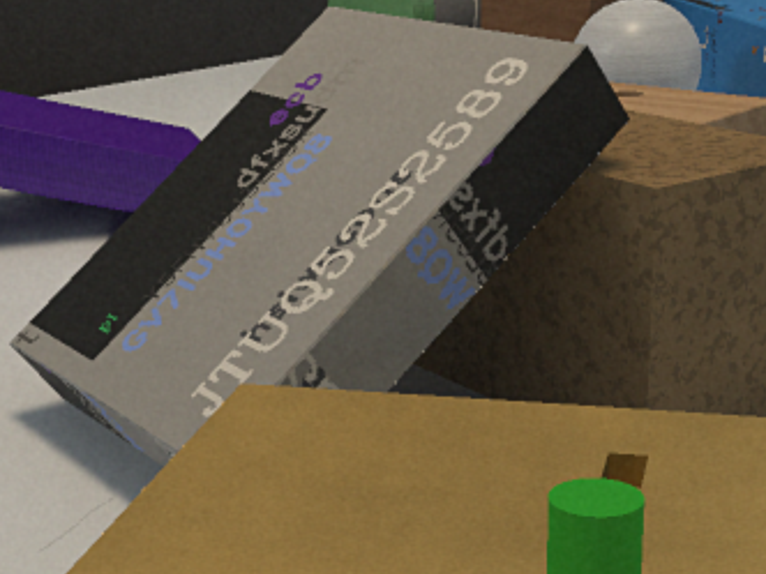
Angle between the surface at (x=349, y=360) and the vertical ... 0°
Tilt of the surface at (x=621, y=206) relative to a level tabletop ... 90°
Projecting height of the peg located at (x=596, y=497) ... 0.019 meters
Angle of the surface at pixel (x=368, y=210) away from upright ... 54°
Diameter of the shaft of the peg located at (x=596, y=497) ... 0.011 meters
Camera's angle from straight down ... 73°
